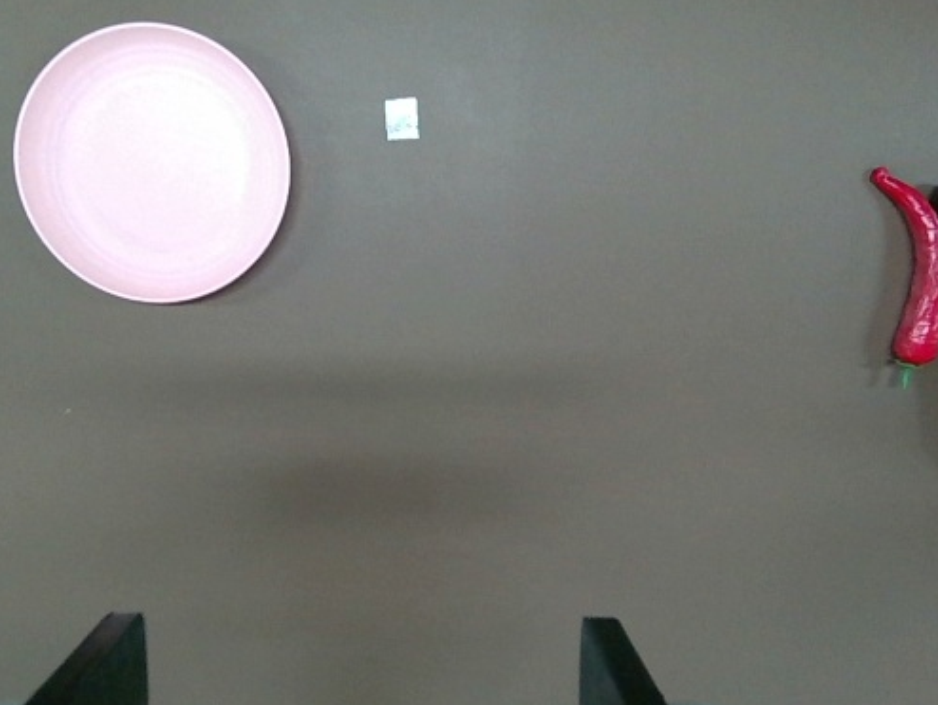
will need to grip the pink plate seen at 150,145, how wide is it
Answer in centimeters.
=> The pink plate seen at 150,145: about 19.9 cm.
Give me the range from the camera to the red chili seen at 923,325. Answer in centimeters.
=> Depth: 57.1 cm.
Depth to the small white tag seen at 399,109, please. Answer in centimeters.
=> I'd say 55.2 cm.
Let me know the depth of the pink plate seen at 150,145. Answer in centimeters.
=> The pink plate seen at 150,145 sits about 54.9 cm away.
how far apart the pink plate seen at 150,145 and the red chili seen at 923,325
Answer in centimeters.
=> The distance is about 61.2 cm.
